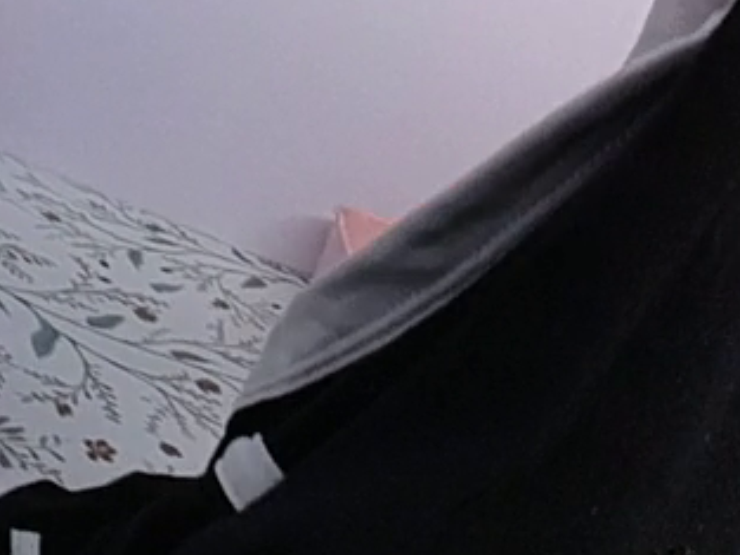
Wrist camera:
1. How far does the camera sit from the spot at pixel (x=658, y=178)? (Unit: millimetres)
87 mm
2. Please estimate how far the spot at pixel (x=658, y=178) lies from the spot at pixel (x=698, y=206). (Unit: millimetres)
6 mm
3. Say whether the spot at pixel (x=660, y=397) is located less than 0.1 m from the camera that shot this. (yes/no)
Yes
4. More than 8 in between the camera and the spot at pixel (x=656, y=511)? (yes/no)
No
